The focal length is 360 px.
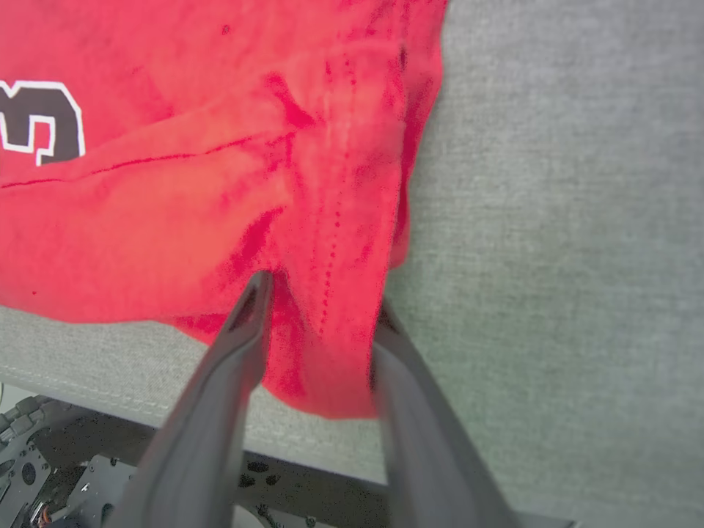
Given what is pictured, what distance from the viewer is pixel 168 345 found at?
139mm

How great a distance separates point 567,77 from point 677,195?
0.135ft

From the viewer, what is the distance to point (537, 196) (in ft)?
0.337

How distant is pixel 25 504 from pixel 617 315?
0.585m

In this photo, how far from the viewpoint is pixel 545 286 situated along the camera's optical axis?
0.103 metres

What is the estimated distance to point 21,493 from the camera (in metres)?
0.363

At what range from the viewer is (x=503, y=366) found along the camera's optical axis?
0.348 ft

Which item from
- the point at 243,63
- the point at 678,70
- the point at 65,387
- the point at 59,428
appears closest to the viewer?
the point at 678,70

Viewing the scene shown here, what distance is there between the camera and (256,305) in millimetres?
95

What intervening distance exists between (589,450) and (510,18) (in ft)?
0.398

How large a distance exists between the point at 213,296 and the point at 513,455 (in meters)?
0.104

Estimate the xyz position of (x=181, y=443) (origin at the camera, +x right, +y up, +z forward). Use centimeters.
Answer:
(-3.0, -3.1, 5.9)

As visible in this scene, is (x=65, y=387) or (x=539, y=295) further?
(x=65, y=387)

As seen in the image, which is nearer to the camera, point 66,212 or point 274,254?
point 274,254

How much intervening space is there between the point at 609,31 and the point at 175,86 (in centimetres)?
13.8

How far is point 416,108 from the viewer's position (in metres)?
0.103

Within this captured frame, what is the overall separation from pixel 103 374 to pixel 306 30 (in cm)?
16.2

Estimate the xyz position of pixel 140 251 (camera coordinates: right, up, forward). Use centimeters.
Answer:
(-8.0, 0.5, 12.7)

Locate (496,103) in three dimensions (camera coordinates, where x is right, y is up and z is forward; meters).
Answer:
(0.040, 0.045, 0.104)

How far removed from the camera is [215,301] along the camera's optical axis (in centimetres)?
12.2

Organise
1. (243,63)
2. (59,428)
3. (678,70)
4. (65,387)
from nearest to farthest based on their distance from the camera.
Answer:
(678,70) < (243,63) < (65,387) < (59,428)

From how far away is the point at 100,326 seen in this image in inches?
5.73
